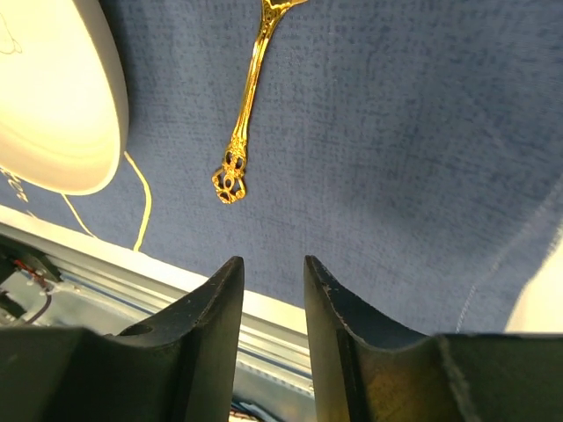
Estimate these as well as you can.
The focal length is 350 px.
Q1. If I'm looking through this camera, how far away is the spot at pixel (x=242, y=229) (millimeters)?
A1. 213 mm

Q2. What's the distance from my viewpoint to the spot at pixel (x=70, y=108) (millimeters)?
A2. 192 mm

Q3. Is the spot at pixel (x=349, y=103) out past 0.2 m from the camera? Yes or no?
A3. No

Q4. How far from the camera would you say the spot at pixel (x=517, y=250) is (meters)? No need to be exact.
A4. 0.14 m

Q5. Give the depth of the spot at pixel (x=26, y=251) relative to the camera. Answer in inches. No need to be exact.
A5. 18 in

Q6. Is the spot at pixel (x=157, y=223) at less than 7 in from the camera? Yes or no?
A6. No

